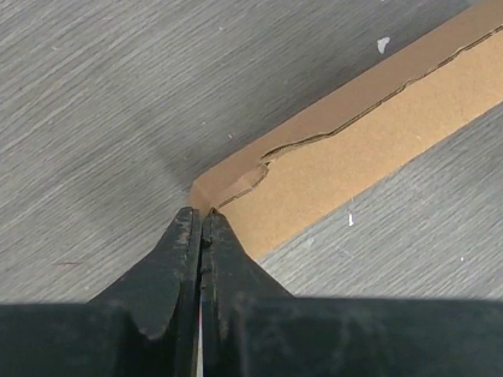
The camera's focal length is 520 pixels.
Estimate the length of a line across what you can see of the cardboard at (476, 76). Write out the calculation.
True size ≈ 3.3 cm
Opposite edges: (444, 24), (494, 105)
Size in pixels = √((494 − 444)² + (105 − 24)²) = 95 px
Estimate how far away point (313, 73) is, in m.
0.307
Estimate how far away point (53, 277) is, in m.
0.295
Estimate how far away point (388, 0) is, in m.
0.310
